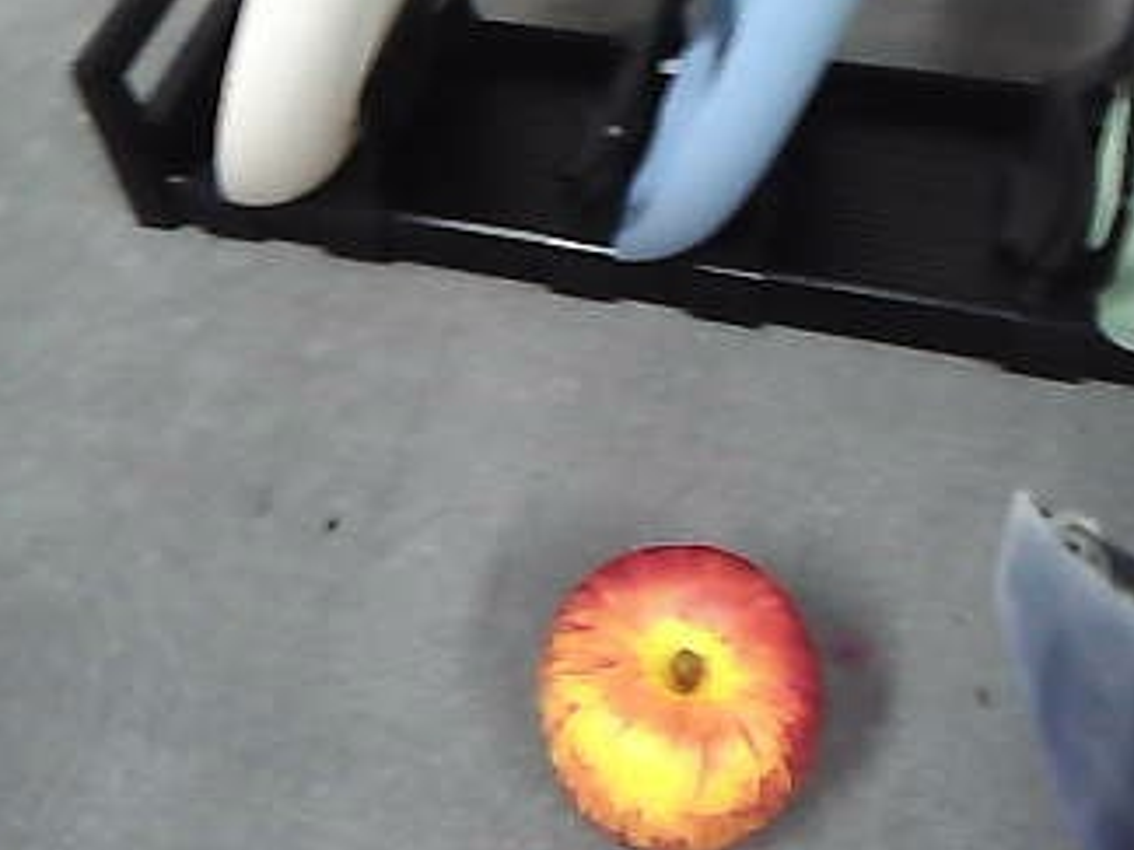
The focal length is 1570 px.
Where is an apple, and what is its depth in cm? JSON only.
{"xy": [684, 701], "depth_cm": 37.7}
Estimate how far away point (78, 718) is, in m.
0.460
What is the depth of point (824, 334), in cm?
51.8
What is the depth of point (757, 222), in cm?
50.4
